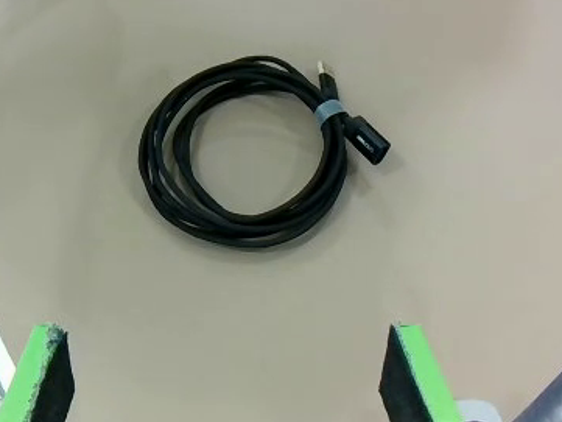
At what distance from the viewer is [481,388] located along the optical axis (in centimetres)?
31.7

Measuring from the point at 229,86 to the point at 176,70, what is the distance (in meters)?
0.051

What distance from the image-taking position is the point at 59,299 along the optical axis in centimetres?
34.3

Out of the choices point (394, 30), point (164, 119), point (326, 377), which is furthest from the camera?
point (394, 30)

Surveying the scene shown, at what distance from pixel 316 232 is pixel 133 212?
12.2cm

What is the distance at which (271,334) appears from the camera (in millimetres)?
334

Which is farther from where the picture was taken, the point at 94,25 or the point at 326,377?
the point at 94,25

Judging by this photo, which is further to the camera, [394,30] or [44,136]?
[394,30]

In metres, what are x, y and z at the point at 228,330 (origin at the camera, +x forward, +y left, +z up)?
(0.334, 0.031, -0.073)

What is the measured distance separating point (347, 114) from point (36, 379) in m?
0.291

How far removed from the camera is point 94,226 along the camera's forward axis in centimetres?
36.2

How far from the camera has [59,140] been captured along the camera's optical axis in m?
0.388

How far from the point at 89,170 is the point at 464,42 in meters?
0.299

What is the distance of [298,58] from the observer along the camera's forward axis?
0.409m

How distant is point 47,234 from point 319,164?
0.189 meters

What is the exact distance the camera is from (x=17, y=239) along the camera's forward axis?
360 millimetres

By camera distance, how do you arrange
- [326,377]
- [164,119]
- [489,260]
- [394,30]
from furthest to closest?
[394,30] > [164,119] > [489,260] > [326,377]

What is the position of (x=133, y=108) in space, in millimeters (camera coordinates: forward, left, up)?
(397, 107, 75)

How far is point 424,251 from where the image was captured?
0.351 m

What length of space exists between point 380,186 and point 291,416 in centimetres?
15.7

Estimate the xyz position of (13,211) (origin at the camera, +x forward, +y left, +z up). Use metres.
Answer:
(0.368, 0.189, -0.001)

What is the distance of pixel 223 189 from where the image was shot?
370mm

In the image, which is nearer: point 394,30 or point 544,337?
point 544,337
